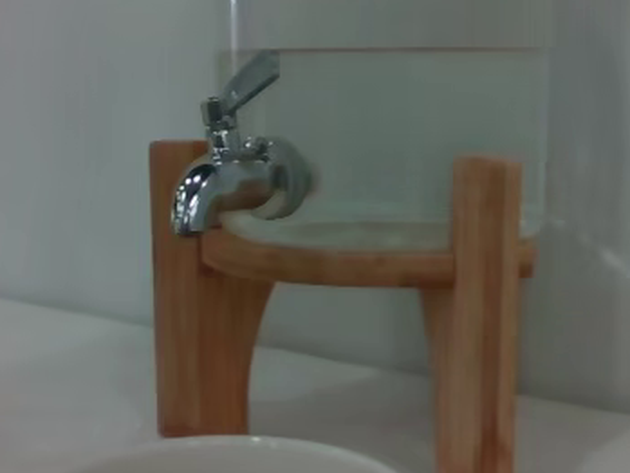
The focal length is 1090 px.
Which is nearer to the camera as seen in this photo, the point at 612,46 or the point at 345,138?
the point at 345,138

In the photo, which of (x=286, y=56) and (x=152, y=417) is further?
(x=152, y=417)

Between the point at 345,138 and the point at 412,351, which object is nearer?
the point at 345,138

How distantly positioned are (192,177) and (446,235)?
0.106 meters

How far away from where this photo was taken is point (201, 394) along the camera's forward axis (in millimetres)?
531

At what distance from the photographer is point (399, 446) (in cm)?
53.2

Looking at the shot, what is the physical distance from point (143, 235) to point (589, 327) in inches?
13.66

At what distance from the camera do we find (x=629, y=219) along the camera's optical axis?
0.559 meters

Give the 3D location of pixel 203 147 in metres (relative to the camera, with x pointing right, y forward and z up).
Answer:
(-0.052, 0.515, 0.042)

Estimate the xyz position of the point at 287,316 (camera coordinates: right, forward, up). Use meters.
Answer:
(-0.018, 0.732, -0.054)

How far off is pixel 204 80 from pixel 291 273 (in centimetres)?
31.7

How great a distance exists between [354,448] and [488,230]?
16.4cm

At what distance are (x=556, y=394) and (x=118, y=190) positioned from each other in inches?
14.29

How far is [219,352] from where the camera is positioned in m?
0.529

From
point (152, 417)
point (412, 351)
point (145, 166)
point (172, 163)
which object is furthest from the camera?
point (145, 166)

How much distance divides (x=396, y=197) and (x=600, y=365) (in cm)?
19.8

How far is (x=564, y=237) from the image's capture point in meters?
0.583

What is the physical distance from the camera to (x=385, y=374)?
0.667m

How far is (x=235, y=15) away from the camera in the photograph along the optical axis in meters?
0.459

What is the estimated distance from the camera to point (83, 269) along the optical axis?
2.750ft

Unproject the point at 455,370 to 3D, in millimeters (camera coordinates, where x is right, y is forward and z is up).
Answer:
(57, 441, -55)

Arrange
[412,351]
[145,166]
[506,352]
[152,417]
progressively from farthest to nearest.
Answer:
[145,166]
[412,351]
[152,417]
[506,352]

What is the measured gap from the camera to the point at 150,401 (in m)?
0.618
